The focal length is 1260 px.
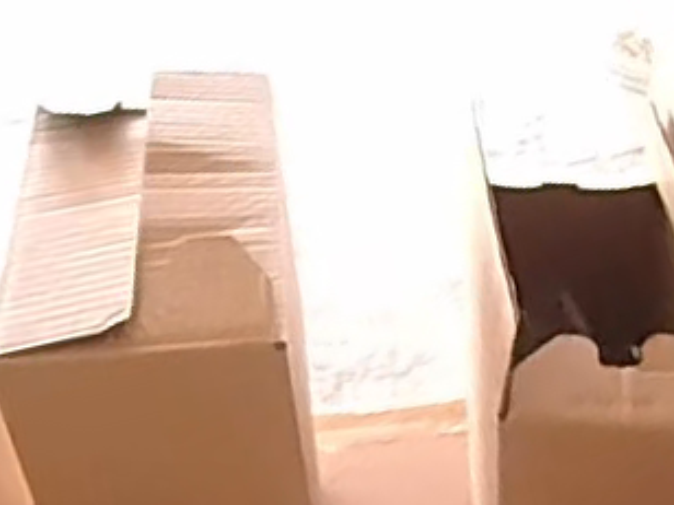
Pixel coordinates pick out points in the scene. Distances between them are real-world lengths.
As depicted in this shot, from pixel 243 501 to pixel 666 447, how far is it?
0.20 metres

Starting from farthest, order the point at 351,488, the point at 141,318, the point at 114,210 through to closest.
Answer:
the point at 351,488, the point at 114,210, the point at 141,318

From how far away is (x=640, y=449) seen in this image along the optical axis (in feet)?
1.84

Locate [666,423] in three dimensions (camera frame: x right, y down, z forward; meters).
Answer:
(0.144, 0.074, 0.552)

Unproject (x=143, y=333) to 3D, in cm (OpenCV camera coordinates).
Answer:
(-8.4, 3.5, 54.5)

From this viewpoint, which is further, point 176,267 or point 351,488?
point 351,488

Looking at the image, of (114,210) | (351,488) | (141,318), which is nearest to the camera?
(141,318)

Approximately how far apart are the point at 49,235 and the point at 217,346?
0.402 feet

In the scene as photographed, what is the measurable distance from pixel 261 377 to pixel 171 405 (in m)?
0.05

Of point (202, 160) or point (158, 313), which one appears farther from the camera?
point (202, 160)

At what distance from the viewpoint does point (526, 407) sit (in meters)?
0.57

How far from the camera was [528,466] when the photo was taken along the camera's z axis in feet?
1.88

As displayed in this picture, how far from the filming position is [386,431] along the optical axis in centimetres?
92.8

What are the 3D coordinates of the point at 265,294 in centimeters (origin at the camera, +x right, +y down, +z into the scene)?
(-3.1, 1.8, 54.7)

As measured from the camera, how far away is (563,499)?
58.4cm

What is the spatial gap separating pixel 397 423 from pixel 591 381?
0.37 metres

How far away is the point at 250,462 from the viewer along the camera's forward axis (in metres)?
0.58

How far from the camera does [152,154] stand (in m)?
0.65

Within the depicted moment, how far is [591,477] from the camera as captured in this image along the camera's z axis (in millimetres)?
573

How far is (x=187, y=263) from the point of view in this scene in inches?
22.34

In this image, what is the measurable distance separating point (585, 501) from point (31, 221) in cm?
29.6

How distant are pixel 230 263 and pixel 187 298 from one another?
2.5cm

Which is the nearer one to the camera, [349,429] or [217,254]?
[217,254]
